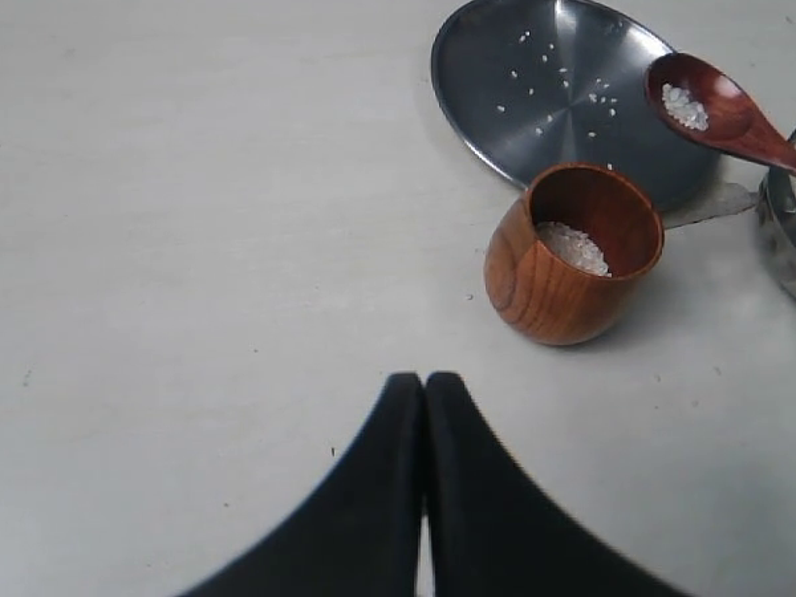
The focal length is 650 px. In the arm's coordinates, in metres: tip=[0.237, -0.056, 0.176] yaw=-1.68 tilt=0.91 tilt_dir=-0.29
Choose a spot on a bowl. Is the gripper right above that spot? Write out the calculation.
Bowl: at (557, 304)
Where the gripper would land: (321, 545)
Gap right in the picture ≈ 0.095 m
Gap up in the picture ≈ 0.096 m
Picture right, in the arm's axes = (cos(yaw), sin(yaw)) = (cos(-1.68), sin(-1.68)) = (-0.109, -0.994)
Picture up, in the arm's axes = (-sin(yaw), cos(yaw)) = (0.994, -0.109)
Move = gap right × picture right + gap up × picture up = 0.095 × (-0.109, -0.994) + 0.096 × (0.994, -0.109) = (0.085, -0.105) m
Goal = tip + move = (0.237, -0.056) + (0.085, -0.105) = (0.322, -0.161) m
Length of the move = √(0.085² + (-0.105)²) = 0.135 m
Lined up (within 0.02 m)? 0.135 ≥ 0.02, so no
